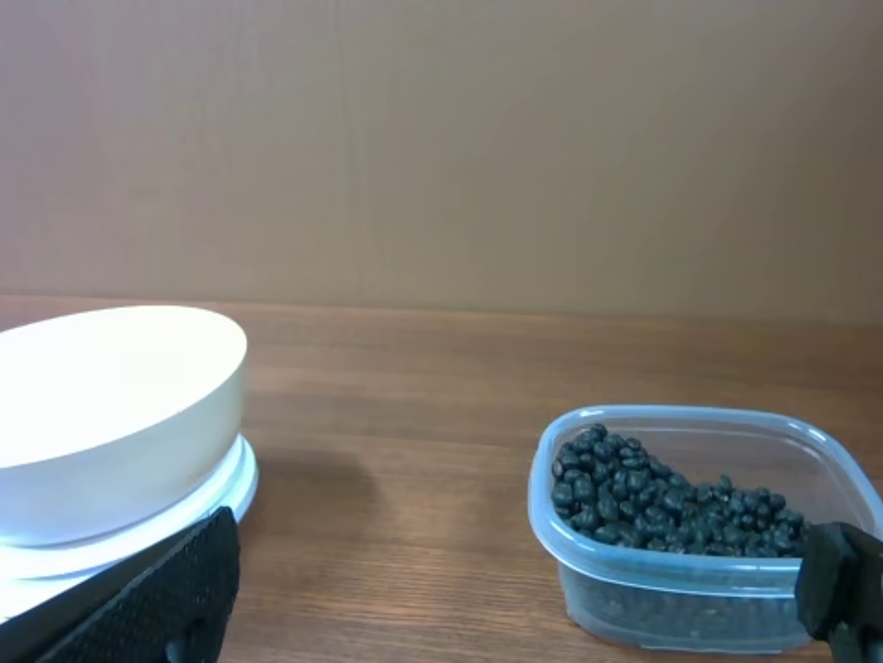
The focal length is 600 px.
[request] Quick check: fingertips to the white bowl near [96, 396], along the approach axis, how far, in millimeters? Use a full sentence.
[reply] Measured along the approach axis, the fingertips are short of the white bowl near [96, 396] by 251mm.
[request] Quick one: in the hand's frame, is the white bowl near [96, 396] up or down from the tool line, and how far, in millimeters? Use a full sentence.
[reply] The gripper's vertical error to the white bowl near [96, 396], expressed in its own frame, is 124mm down.
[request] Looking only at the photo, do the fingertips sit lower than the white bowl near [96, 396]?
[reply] Yes.
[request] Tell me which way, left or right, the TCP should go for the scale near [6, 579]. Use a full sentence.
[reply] From the hand's current position, the scale near [6, 579] is to the left.
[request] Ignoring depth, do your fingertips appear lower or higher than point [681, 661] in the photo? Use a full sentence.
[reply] In the photo, the fingertips appear higher than point [681, 661].
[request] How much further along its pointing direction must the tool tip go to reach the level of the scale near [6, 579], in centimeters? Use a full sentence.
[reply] To be level with the scale near [6, 579], the gripper must still advance 13.2cm.
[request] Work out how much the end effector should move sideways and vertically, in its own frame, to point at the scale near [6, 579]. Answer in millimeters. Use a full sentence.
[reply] In gripper coordinates, pointing the fingers straight at the scale near [6, 579] calls for a shift of 248mm left and 152mm down.
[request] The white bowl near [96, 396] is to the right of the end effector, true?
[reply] no
